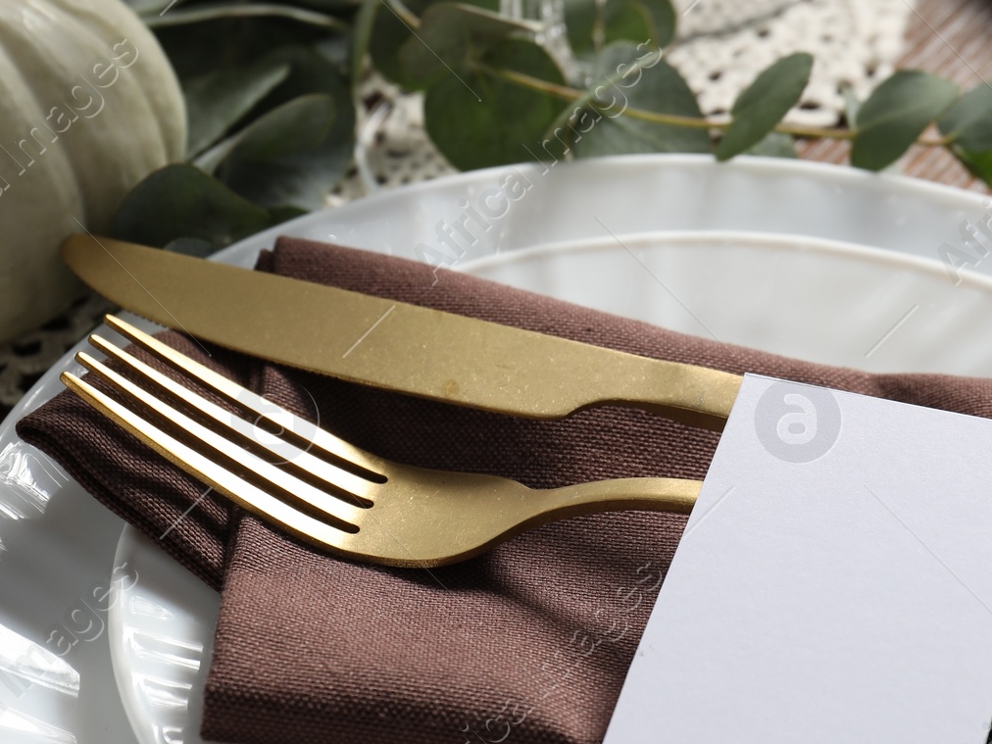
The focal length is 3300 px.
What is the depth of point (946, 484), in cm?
52.6
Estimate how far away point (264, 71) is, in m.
0.655
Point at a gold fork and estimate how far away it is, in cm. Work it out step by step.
Pixel: (327, 466)
Edge pixels: (64, 380), (685, 503)
Size in pixels = √((685 − 64)² + (503 − 380)²) = 633 px
True size ≈ 10.5 cm
Depth = focal length × true size / size in pixels = 3300 × 10.5 / 633 = 54.7 cm
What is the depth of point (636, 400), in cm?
55.0
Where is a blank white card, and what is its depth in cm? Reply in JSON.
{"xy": [821, 672], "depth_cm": 50.8}
